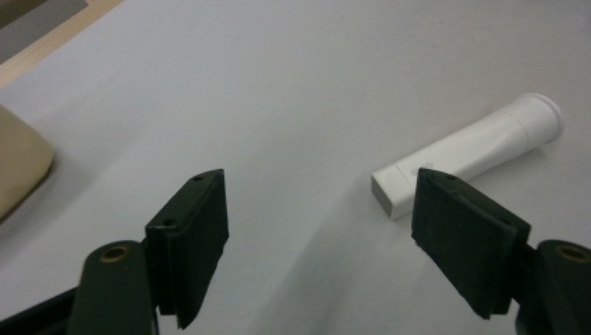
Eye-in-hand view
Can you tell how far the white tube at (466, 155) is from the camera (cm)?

13.9 centimeters.

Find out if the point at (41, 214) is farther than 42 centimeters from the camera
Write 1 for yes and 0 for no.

0

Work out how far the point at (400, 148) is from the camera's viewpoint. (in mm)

Maybe 172 millimeters.

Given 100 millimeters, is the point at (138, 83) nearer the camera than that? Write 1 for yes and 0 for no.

0

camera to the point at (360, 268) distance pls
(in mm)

Roughly 141 millimeters from the viewpoint.

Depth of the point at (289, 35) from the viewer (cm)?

Around 24.6 centimeters.

